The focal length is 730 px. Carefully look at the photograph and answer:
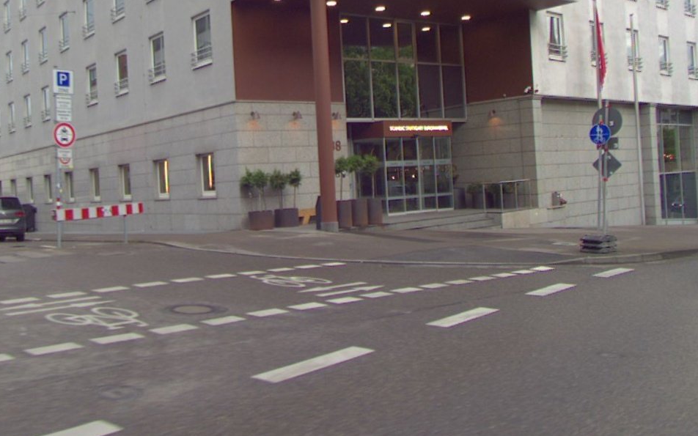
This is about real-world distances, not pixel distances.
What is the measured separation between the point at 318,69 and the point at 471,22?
10146mm

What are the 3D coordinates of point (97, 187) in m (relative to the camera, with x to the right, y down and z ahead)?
(-10.64, -1.22, 29.62)

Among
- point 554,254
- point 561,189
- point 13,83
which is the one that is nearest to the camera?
point 554,254

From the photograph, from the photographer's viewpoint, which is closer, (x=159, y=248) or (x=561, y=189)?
(x=159, y=248)

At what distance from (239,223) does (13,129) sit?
23.3 meters

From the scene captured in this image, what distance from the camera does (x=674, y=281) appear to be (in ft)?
40.7

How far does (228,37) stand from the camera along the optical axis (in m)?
20.8

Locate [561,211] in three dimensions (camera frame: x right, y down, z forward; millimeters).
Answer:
(7062, -271, 26759)

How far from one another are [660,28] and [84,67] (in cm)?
2442

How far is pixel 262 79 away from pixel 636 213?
59.4 feet

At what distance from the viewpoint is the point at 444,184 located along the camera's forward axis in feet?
91.1

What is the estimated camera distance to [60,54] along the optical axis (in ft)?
104

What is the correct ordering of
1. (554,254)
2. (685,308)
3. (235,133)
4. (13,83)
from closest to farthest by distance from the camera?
(685,308) < (554,254) < (235,133) < (13,83)

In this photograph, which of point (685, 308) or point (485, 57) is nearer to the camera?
point (685, 308)

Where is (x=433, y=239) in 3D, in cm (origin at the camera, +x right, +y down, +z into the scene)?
(182, 44, 1708)

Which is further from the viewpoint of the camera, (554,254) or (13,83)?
(13,83)

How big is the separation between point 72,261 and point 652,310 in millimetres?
9475

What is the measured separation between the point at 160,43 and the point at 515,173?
1300 centimetres

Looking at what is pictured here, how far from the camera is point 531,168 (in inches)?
1020

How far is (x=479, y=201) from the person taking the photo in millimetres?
26443

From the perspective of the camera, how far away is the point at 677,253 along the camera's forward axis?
54.6 ft

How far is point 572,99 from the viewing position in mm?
28443

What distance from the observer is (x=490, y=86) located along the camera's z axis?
87.6ft
